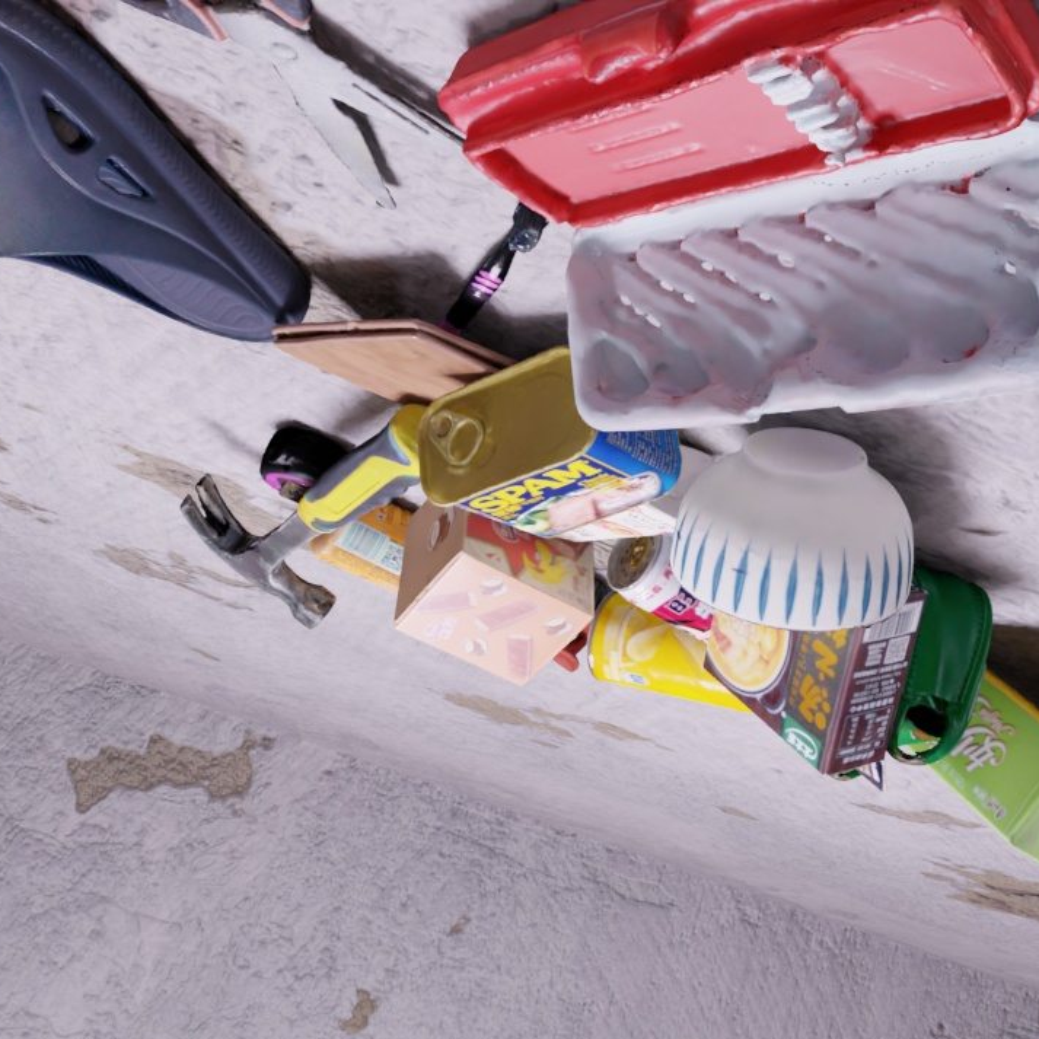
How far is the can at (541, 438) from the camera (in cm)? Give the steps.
Opposite edges: (416, 446), (681, 446)
Physical size ~ 12.8 cm
Apparent size = 681 - 416 = 265 px
Focal length ~ 1340 px
Depth = focal length * physical size / apparent size = 1340 * 12.8 / 265 = 64.7 cm
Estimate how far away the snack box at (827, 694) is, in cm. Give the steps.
Opposite edges: (704, 660), (911, 658)
Physical size ~ 11.0 cm
Apparent size = sqrt((911 - 704)**2 + (660 - 658)**2) = 207 px
Depth = focal length * physical size / apparent size = 1340 * 11.0 / 207 = 71.2 cm
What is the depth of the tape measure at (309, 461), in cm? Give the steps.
Opposite edges: (329, 434), (280, 495)
Physical size ~ 5.1 cm
Apparent size = sqrt((329 - 280)**2 + (495 - 434)**2) = 78 px
Depth = focal length * physical size / apparent size = 1340 * 5.1 / 78 = 87.6 cm
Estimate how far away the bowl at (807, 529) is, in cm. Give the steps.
Opposite edges: (673, 534), (913, 534)
Physical size ~ 11.4 cm
Apparent size = 913 - 673 = 240 px
Depth = focal length * physical size / apparent size = 1340 * 11.4 / 240 = 63.6 cm
